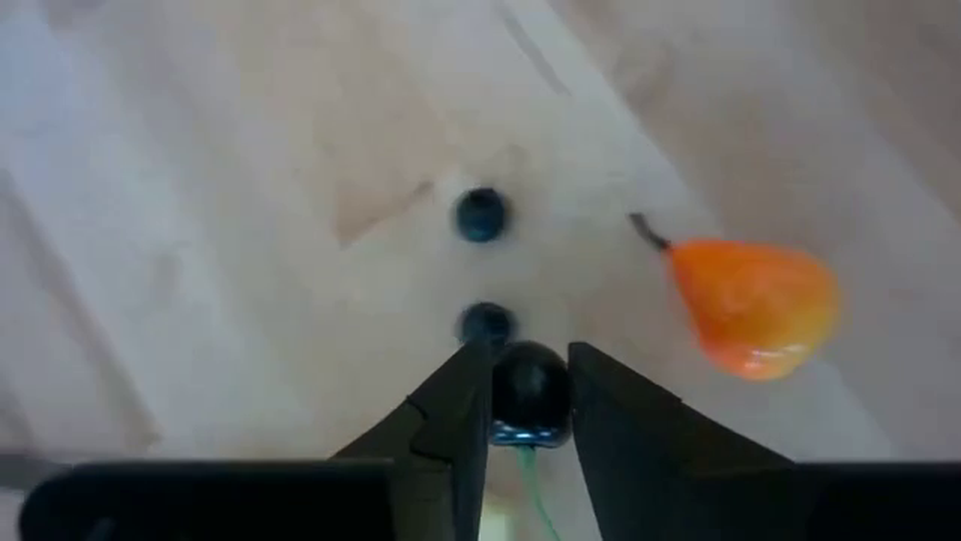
If the small dark berry near [529, 401] and the orange-yellow pear-shaped fruit near [751, 307] were packed into a tray keeping their left-to-right order from the photo, which end would the orange-yellow pear-shaped fruit near [751, 307] go in, left or right? Right.
Which way should the gripper move sideways to back away from the orange-yellow pear-shaped fruit near [751, 307], left or right, from the camera's view? Left.
